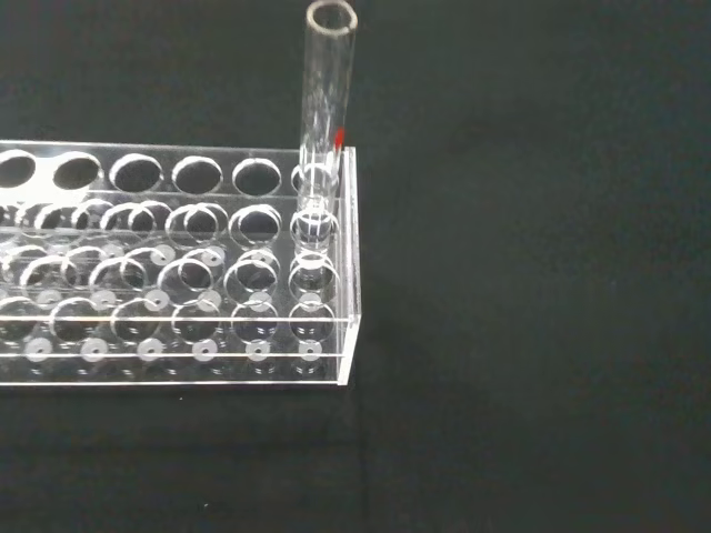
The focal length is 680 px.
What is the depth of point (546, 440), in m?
0.307
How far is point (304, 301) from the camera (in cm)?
29.2
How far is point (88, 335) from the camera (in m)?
0.289
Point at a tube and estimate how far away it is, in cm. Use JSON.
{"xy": [331, 21], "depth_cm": 21.3}
